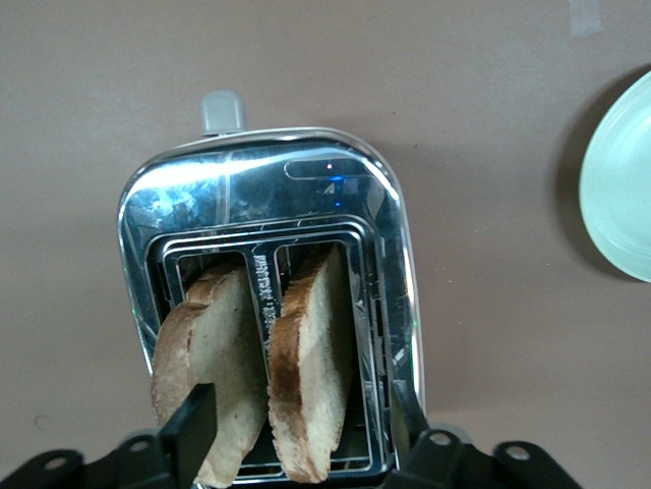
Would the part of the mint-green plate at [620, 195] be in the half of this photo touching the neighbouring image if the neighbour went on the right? Yes.
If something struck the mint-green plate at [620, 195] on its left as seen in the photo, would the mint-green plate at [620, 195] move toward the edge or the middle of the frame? The edge.
